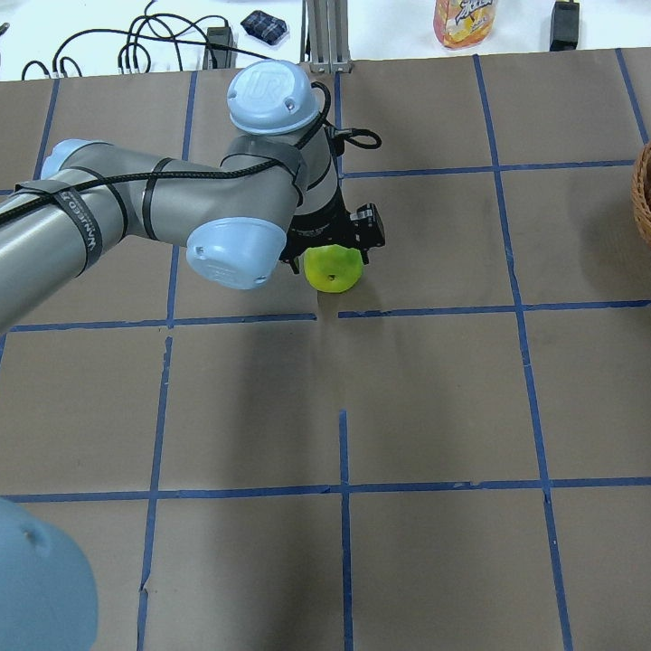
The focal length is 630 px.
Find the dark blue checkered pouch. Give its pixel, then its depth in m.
(266, 29), 1.206 m
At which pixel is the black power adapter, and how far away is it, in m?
(564, 14), 1.169 m
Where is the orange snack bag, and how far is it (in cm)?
(457, 23), 113.8 cm
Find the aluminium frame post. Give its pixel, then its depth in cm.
(327, 20), 97.2 cm
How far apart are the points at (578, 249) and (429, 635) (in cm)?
55.5
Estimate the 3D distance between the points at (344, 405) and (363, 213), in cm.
25.5
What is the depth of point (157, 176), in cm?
54.9
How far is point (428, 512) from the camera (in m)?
0.769
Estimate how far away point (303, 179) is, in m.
0.567
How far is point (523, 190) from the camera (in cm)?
95.1
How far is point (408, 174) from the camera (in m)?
0.979
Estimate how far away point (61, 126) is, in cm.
105.4
